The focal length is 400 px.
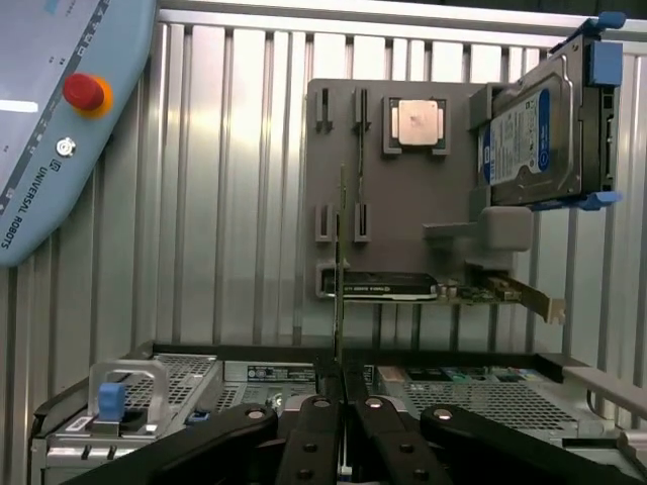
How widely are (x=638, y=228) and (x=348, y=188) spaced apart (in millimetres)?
310

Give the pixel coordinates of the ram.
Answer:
(340, 263)

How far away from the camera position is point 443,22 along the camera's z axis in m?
0.40

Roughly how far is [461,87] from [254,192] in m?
0.23

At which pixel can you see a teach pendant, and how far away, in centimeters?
(61, 131), 34.8 centimeters

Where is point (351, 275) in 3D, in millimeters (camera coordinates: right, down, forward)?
(25, 24, 347)

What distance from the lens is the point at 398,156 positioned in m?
0.39

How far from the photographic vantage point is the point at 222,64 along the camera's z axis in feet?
1.28

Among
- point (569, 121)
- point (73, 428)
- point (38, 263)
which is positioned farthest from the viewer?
point (38, 263)

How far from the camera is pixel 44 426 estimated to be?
0.742ft

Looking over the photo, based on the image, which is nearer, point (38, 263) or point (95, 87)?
point (95, 87)

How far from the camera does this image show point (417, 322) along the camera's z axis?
40.4 centimetres

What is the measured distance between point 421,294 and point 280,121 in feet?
0.71

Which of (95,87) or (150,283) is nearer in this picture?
(95,87)

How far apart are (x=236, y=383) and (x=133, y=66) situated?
30.3 centimetres

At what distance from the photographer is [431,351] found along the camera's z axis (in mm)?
394

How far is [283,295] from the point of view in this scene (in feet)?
1.30

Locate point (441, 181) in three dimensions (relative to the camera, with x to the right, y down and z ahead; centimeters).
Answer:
(11.7, -6.5, 39.2)

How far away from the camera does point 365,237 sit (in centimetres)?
36.8
